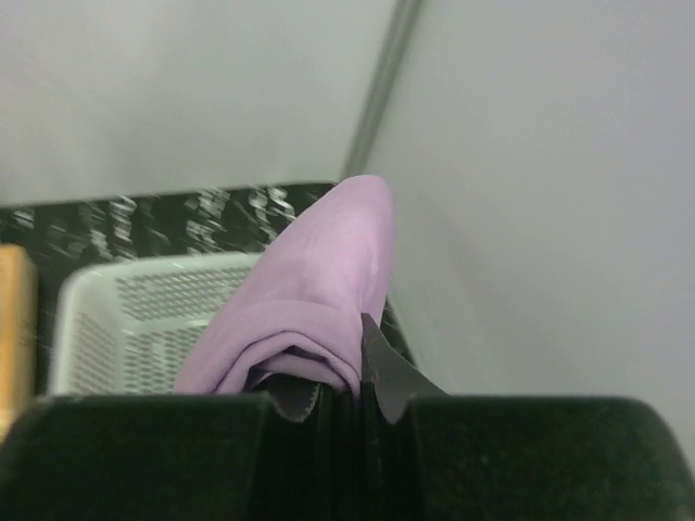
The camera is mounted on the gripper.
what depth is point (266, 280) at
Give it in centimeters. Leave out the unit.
13
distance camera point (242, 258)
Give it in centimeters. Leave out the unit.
56
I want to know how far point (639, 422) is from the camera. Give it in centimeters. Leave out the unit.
3
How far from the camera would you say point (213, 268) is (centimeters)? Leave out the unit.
55
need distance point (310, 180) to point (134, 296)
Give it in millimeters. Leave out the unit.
401
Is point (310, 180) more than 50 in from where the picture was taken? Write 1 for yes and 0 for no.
0
